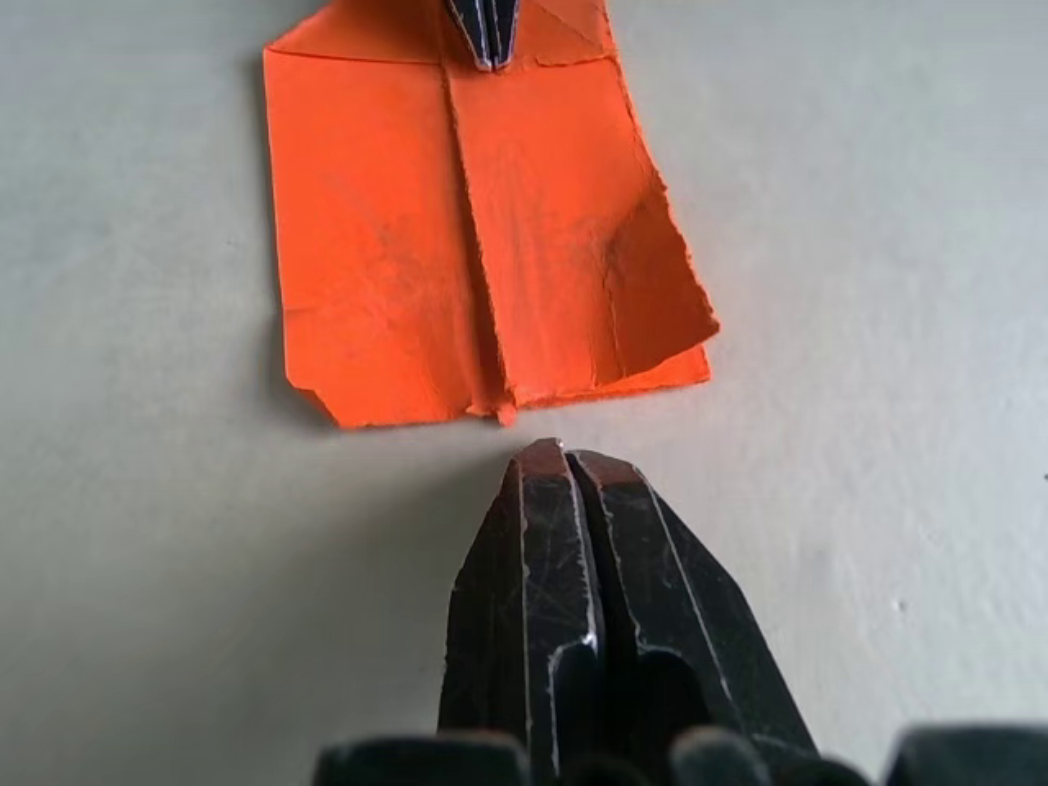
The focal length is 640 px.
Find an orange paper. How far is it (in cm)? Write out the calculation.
Location: (482, 249)
Endpoints: (277, 221), (666, 193)
Apparent size = √((666 - 277)² + (221 - 193)²) = 390 px
True size ≈ 7.5 cm
Depth = focal length × true size / apparent size = 640 × 7.5 / 390 = 12.3 cm
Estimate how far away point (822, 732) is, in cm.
9.7
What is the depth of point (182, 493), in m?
0.10
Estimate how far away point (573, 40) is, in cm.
13.8
